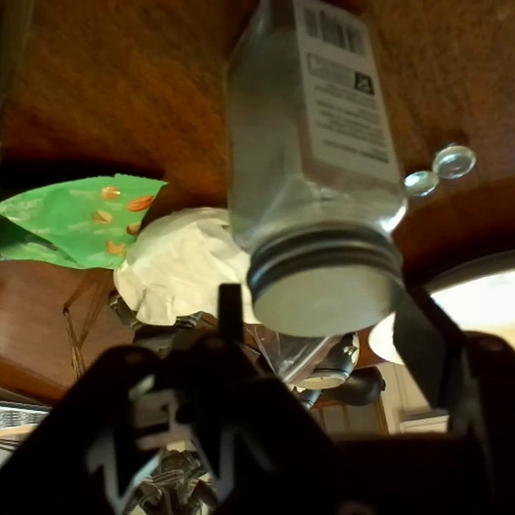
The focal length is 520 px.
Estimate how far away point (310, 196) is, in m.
0.139
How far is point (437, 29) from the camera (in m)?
0.195
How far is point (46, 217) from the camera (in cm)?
25.5
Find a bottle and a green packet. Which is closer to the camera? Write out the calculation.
Bottle: at (271, 144), depth: about 15.3 cm
Green packet: at (74, 222), depth: about 26.8 cm
Depths: 15.3 < 26.8
Answer: bottle
